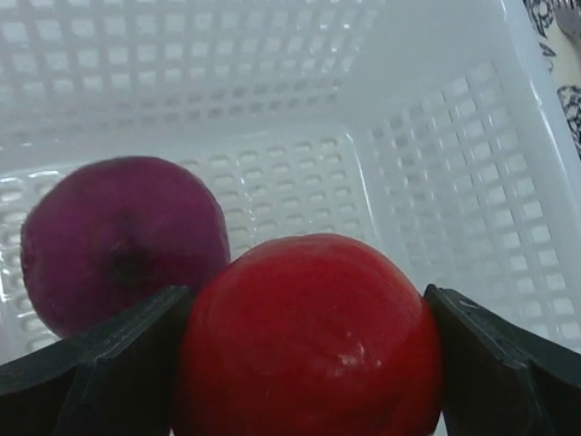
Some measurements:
Operator: Compute the depth of the surface at 143,76 in camera coordinates.
Robot: Somewhere near 19.7 cm.
Operator: Now find how far the purple fruit at 125,240 is from the red fruit at 309,364.
Robot: Approximately 8.5 cm.
Operator: Please tell me the depth of the red fruit at 309,364 as seen from the camera.
Robot: About 9.5 cm from the camera.
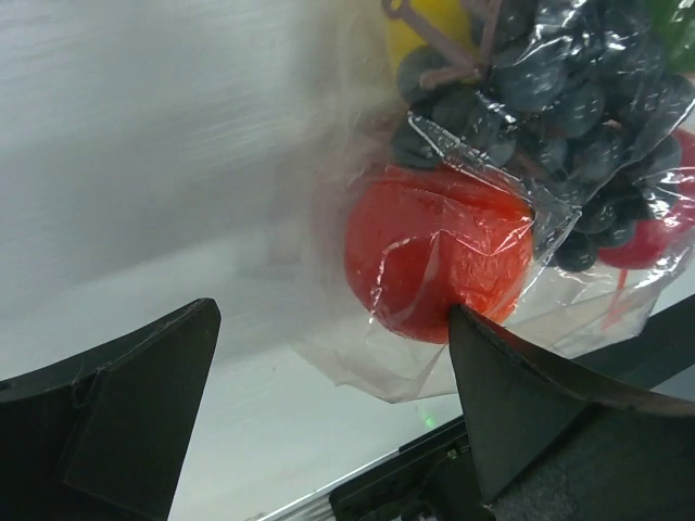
Operator: Compute the depth of the red-orange fruit at 440,261 in camera coordinates.
Robot: Somewhere near 13.8 cm.
Operator: Now find how far the surface at 540,372 is from the red-orange fruit at 440,261.
Robot: Approximately 5.7 cm.
Operator: Please tell me the depth of the surface at 123,227 as seen from the camera.
Robot: About 16.1 cm from the camera.
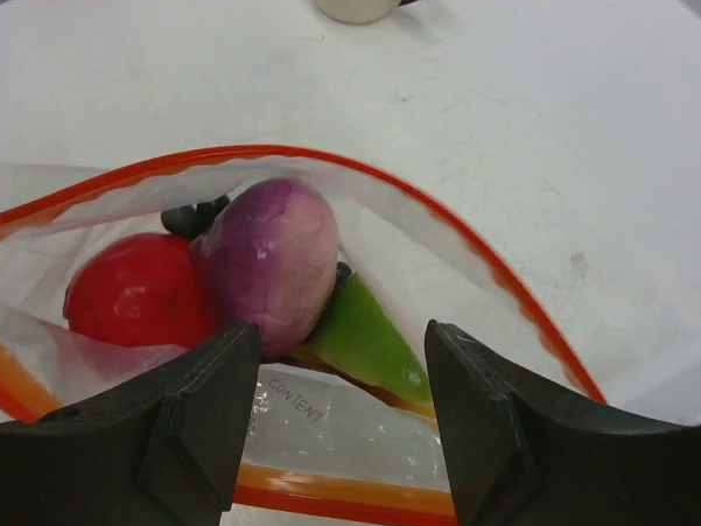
Operator: Compute the depth of the red tomato at 137,290 in camera coordinates.
Robot: Somewhere near 19.6 cm.
Operator: Now find how far the red tomato at 137,290 is from the purple onion at 270,261.
Robot: Approximately 6.6 cm.
Operator: Please tell me the depth of the purple onion at 270,261 as seen from the camera.
Robot: About 17.6 cm from the camera.
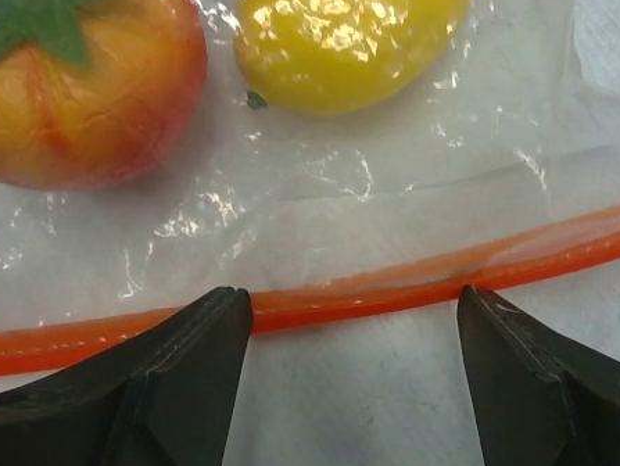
Operator: Compute the depth of the surface at 133,97 in camera coordinates.
Robot: Somewhere near 13.7 cm.
Operator: Now find how far the surface at 100,394 is from the surface at 619,225.
Robot: Approximately 15.8 cm.
Operator: Please tell me the depth of the surface at 572,222 as seen from the camera.
Robot: About 17.3 cm from the camera.
